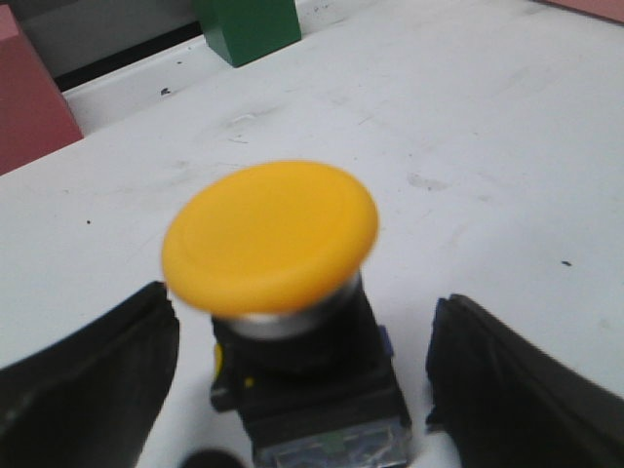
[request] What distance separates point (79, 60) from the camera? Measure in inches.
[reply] About 12.3 in from the camera.
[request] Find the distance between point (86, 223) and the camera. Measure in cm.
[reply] Looks like 20.6 cm.
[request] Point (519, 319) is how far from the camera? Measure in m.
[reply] Roughly 0.140 m.
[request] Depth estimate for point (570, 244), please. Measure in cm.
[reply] Roughly 15.7 cm from the viewpoint.
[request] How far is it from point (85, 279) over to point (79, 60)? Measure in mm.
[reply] roughly 191 mm
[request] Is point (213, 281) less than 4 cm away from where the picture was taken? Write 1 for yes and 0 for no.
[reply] 0
